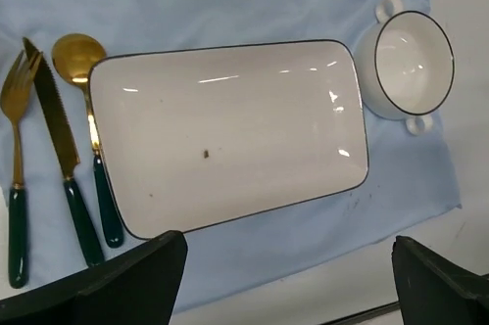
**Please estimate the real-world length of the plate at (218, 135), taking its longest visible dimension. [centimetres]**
~25.1 cm

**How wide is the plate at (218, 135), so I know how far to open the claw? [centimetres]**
~15.4 cm

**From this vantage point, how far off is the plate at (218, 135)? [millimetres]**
~361 mm

